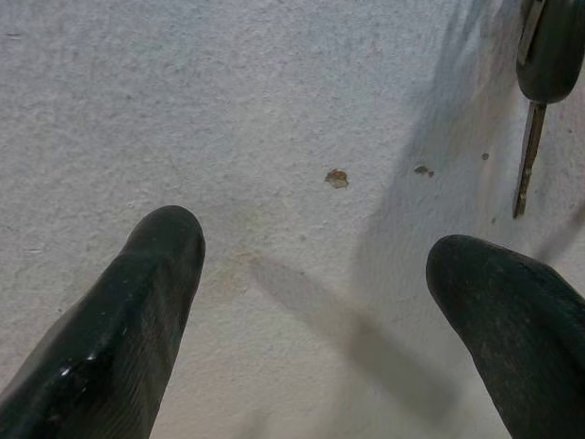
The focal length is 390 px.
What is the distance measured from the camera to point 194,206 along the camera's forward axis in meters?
0.132

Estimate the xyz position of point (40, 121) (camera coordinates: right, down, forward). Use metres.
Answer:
(-0.067, -0.026, 0.103)

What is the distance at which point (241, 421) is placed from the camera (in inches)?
8.08

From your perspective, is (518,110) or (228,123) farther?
(518,110)

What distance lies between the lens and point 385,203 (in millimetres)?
164

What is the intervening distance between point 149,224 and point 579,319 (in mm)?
88

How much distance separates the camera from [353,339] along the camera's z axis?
20.5 cm

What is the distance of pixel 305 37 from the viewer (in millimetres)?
118

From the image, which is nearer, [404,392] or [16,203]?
[16,203]

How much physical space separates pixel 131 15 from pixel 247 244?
0.084 meters

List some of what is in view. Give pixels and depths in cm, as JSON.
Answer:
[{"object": "key", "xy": [547, 52], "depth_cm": 11.4}]

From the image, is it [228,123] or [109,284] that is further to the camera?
[228,123]

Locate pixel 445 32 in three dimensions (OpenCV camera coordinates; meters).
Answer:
(0.053, -0.065, 0.133)

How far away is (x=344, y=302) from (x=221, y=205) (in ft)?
0.280

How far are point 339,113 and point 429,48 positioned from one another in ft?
0.128

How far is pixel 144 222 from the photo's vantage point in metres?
0.095

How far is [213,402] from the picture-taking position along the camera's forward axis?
0.190 metres

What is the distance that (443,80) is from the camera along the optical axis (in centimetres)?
14.3
